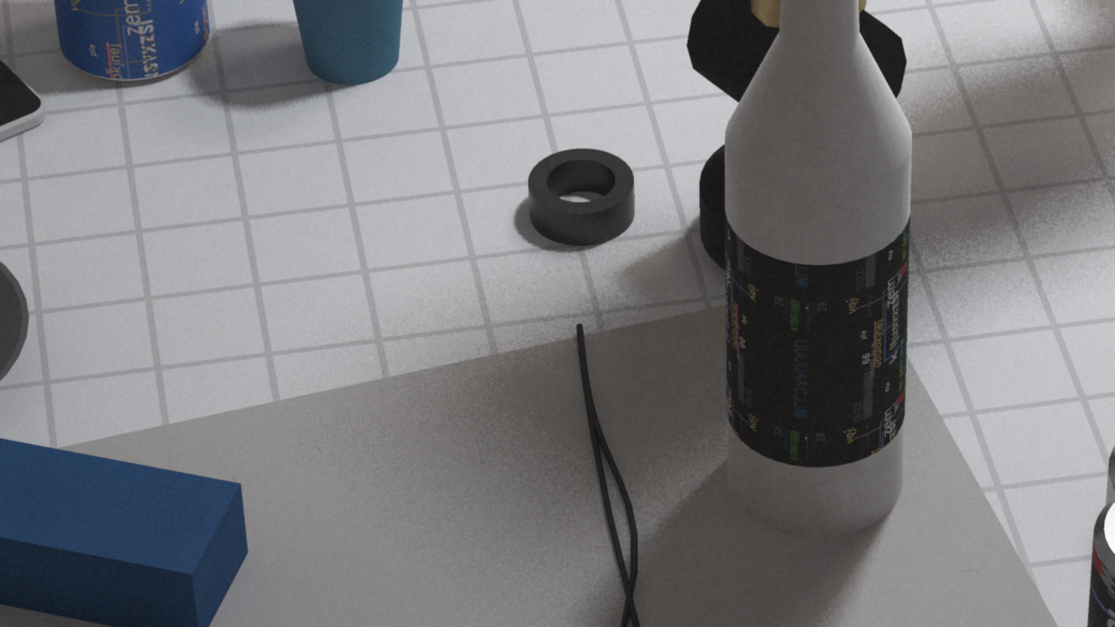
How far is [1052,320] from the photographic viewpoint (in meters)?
1.972

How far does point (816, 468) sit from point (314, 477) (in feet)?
0.736

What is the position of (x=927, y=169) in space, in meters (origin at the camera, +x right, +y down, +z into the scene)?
(0.174, -0.068, 2.059)

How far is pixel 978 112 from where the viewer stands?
2.092 metres

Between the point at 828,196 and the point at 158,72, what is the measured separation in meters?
0.491

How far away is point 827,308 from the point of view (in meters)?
1.782

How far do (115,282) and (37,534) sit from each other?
22.0 centimetres

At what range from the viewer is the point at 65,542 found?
181.7cm

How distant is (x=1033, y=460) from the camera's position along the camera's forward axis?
1900 millimetres

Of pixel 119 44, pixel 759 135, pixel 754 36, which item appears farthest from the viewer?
pixel 119 44

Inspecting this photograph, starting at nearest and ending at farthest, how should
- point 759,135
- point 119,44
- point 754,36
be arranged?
point 759,135 < point 754,36 < point 119,44

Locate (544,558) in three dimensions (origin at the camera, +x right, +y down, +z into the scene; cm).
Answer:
(-0.6, 10.4, 185.8)

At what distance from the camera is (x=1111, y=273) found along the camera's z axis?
199.6 centimetres

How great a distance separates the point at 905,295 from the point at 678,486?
147mm

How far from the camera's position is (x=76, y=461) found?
1.855 m

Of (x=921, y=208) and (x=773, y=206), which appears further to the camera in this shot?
(x=921, y=208)

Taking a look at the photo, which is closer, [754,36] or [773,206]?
[773,206]

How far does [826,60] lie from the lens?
5.671 ft

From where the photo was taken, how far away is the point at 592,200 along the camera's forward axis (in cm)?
204.9

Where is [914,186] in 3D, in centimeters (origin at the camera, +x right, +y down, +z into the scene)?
(16.7, -6.0, 204.9)

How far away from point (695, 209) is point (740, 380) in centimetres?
22.4

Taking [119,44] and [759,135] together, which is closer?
[759,135]

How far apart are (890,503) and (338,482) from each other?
239mm
